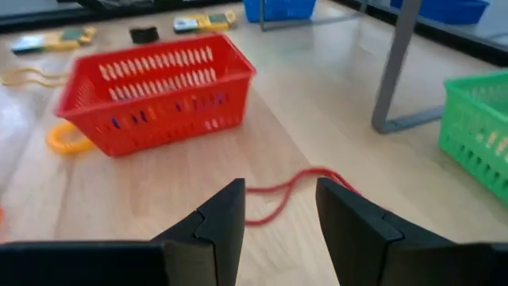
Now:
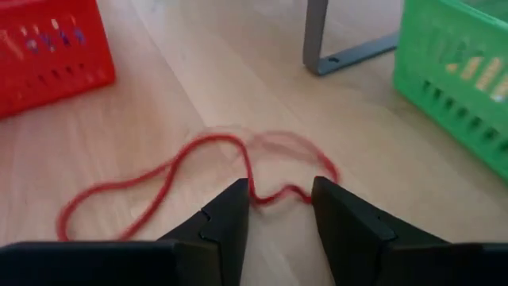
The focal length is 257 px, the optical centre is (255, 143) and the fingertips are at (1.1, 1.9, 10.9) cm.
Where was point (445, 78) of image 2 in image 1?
[475, 145]
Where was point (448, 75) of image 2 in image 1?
[476, 143]
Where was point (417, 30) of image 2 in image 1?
[456, 114]
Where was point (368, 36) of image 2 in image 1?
[420, 107]
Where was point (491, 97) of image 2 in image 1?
[505, 159]
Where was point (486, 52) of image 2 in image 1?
[498, 134]
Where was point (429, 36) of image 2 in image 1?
[463, 118]
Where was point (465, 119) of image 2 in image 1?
[489, 173]
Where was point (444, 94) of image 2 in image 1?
[474, 155]
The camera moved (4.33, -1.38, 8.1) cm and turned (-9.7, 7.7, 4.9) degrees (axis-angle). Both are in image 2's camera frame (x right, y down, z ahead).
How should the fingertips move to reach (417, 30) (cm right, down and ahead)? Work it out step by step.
In image 1: (456, 114)
Lens distortion: small
Without the rotation = (456, 114) rotated by (9.7, -7.7, -4.9) degrees = (407, 58)
Shift in y = 58 − 30 = 28 px
Pixels from centre = 58 − 143 = -85 px
Depth = (focal length × move down − pixels from centre × move ahead) ÷ shift = (257 × (-1.38) − (-85) × 8.1) ÷ 28 = (-354.66 − (-688.5)) ÷ 28 = 333.84 ÷ 28 = 11.9 cm
Right of the camera = (x − centre x) × depth ÷ focal length = (417 − 255) × 11.9 ÷ 257 = 7.5 cm
Down from the camera = (y − centre y) × depth ÷ focal length = (30 − 143) × 11.9 ÷ 257 = -5.2 cm
From the fingertips = (right, down, depth) − fingertips = (7.5, -5.2, 11.9) − (1.1, 1.9, 10.9) = (6.4, -7.1, 1.0) cm
Between the fingers? no
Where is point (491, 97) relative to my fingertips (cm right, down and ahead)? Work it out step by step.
In image 1: (505, 159)
Lens distortion: small
Without the rotation = (505, 159) rotated by (9.7, -7.7, -4.9) degrees = (446, 98)
Shift in x = 446 − 491 = -45 px
Pixels from centre = 446 − 255 = 191 px
Depth = (focal length × move right − pixels from centre × move ahead) ÷ shift = (257 × 4.33 − 191 × 8.1) ÷ (-45) = (1112.81 − 1547.1) ÷ (-45) = -434.29 ÷ (-45) = 9.7 cm
Right of the camera = (x − centre x) × depth ÷ focal length = (491 − 255) × 9.7 ÷ 257 = 8.9 cm
Down from the camera = (y − centre y) × depth ÷ focal length = (97 − 143) × 9.7 ÷ 257 = -1.7 cm
From the fingertips = (right, down, depth) − fingertips = (8.9, -1.7, 9.7) − (1.1, 1.9, 10.9) = (7.8, -3.6, -1.2) cm
Between the fingers? no
